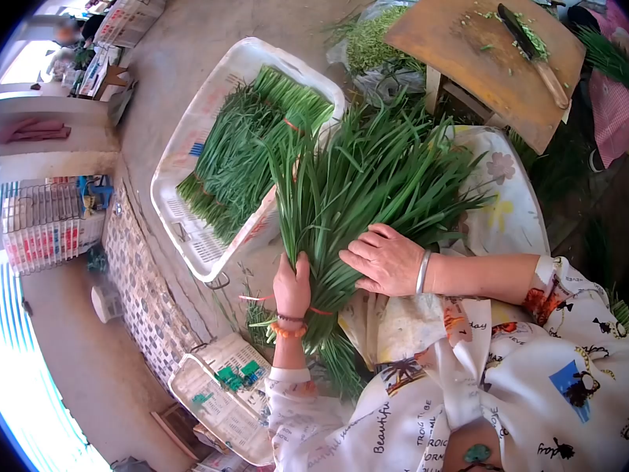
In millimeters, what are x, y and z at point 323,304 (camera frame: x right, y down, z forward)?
(13, 109, 371)

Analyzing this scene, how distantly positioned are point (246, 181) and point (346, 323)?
48.6cm

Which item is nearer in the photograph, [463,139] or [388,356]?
[388,356]

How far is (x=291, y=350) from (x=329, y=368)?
0.74 metres

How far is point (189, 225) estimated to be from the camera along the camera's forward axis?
0.82 metres

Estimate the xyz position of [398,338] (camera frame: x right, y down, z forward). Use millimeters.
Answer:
(114, 141, 296)

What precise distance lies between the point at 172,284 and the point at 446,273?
62.62 inches

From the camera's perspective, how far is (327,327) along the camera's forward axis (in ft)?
1.33

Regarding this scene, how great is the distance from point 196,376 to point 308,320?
1.23m

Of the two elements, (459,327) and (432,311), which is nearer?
(459,327)

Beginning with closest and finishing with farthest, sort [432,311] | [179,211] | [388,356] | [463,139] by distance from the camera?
[432,311] → [388,356] → [463,139] → [179,211]

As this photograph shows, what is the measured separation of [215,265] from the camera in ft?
2.18

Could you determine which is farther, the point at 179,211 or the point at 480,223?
the point at 179,211

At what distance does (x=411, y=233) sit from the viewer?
0.32 meters

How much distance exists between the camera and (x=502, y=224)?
302 mm

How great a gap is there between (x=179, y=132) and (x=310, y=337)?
0.76m

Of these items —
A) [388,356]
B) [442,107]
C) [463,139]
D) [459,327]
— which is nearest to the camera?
[459,327]

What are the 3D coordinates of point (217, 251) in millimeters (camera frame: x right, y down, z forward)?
(-349, 56, 820)

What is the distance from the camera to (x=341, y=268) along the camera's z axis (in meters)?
0.35

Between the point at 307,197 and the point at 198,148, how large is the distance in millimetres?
669

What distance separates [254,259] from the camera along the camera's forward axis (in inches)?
42.84

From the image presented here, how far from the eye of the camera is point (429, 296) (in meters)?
0.29

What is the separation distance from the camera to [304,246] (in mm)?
374
